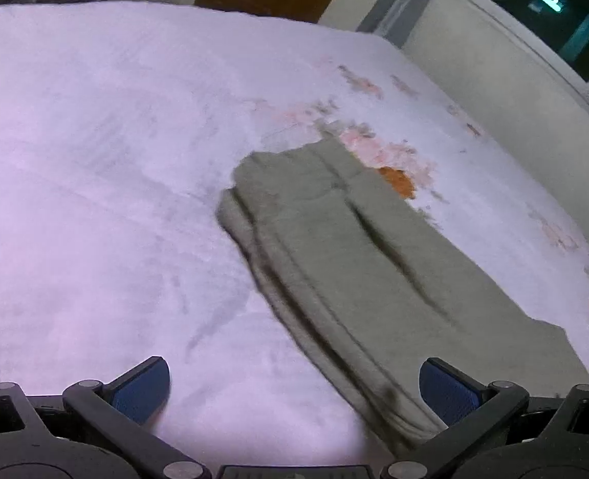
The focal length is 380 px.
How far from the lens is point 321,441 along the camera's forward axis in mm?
162

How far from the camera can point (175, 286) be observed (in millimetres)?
186

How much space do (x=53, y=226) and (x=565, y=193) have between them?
1.932 m

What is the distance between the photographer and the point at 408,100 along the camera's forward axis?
778 millimetres

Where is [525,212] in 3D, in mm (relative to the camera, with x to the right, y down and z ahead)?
(474, -63, 682)

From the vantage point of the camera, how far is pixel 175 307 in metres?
0.177

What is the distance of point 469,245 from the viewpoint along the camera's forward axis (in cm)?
42.0

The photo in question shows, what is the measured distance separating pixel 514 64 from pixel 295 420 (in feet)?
6.011

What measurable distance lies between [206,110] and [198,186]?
0.361 feet

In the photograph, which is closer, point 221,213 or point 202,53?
point 221,213

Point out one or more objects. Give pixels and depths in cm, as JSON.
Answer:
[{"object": "bed", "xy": [65, 145], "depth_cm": 21.0}, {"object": "pants", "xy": [347, 263], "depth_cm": 22.8}]

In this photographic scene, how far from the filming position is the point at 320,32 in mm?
803

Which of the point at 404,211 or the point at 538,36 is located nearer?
the point at 404,211

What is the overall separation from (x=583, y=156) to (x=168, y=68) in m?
1.810

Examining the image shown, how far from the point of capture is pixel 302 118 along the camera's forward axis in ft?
1.385

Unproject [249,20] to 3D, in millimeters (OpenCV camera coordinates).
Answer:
(-81, -401, 614)

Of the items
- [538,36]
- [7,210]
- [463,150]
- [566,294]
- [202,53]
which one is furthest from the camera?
[538,36]

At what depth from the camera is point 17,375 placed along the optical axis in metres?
0.117
